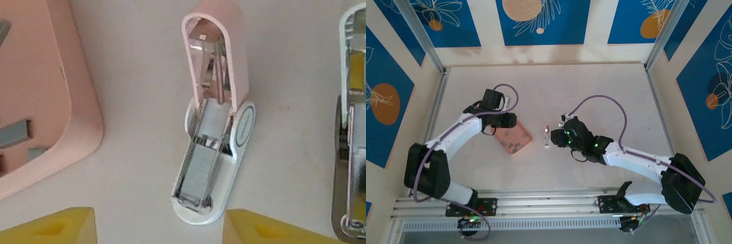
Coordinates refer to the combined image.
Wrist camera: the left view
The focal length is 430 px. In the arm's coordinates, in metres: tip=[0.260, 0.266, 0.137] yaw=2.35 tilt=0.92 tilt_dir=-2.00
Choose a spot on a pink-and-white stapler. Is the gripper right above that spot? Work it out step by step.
Pink-and-white stapler: at (212, 122)
Going straight down, the gripper lands at: (270, 237)
Gap right in the picture ~ -0.019 m
Gap up in the picture ~ 0.053 m
Picture right, in the arm's axes = (cos(yaw), sin(yaw)) = (cos(2.35), sin(2.35)) = (-0.703, 0.711)
Picture up, in the arm's axes = (-sin(yaw), cos(yaw)) = (-0.711, -0.703)
Move = gap right * picture right + gap up * picture up = -0.019 * (-0.703, 0.711) + 0.053 * (-0.711, -0.703) = (-0.024, -0.051) m
New position = tip + move = (0.260, 0.266) + (-0.024, -0.051) = (0.236, 0.215) m
Length of the move = sqrt((-0.024)**2 + (-0.051)**2) = 0.056 m
Lined up (within 0.02 m)? 0.056 >= 0.02, so no
